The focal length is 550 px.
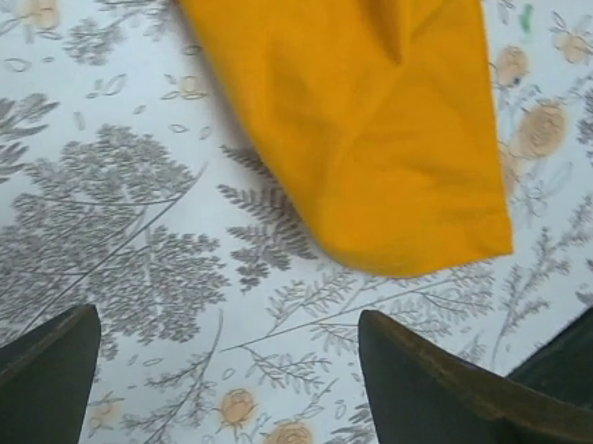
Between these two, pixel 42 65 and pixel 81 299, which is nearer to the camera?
pixel 42 65

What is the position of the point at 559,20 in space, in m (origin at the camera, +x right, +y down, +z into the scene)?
(0.129, -0.100, 0.291)

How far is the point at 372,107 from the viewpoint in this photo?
225mm

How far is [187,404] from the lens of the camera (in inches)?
10.44

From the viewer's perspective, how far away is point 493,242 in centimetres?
30.0

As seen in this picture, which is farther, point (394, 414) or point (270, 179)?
point (270, 179)

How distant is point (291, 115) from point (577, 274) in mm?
211

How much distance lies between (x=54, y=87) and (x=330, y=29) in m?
0.12

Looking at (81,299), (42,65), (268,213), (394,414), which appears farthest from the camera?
(268,213)

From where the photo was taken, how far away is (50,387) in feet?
0.35

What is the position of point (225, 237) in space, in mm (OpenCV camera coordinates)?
(-34, 7, 254)

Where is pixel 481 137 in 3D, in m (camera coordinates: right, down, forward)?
(0.092, -0.042, 0.287)

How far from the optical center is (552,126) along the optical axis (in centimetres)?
30.4

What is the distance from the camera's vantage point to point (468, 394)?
0.09m

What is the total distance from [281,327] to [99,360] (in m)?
0.09

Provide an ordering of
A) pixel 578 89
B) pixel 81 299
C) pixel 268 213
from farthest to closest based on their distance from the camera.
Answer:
pixel 578 89
pixel 268 213
pixel 81 299

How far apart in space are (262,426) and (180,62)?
187 millimetres

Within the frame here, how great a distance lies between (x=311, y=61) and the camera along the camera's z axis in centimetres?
22.2

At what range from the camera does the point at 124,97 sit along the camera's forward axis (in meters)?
0.23

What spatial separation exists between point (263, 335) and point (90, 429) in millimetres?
97

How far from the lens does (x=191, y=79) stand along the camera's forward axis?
0.23m

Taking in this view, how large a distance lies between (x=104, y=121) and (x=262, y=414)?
0.17 m

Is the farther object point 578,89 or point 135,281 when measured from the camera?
point 578,89
